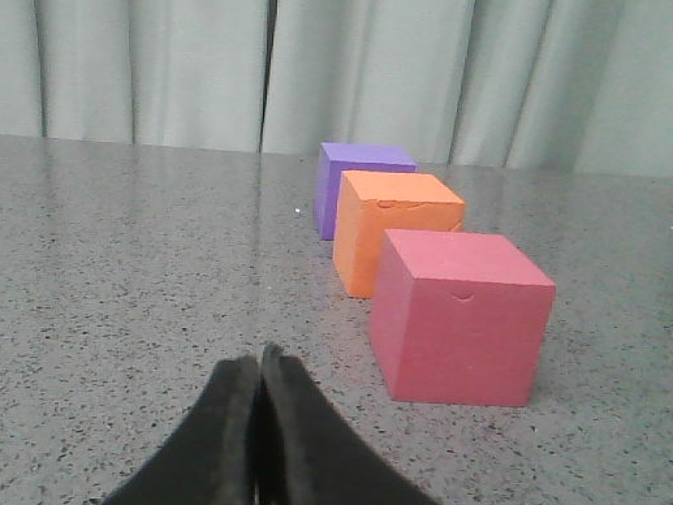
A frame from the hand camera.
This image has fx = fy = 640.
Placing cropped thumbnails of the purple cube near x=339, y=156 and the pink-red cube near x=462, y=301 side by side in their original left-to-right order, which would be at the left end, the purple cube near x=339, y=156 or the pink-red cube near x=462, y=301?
the purple cube
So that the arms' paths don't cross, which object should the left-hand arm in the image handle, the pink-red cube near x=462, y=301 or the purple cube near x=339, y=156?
the purple cube
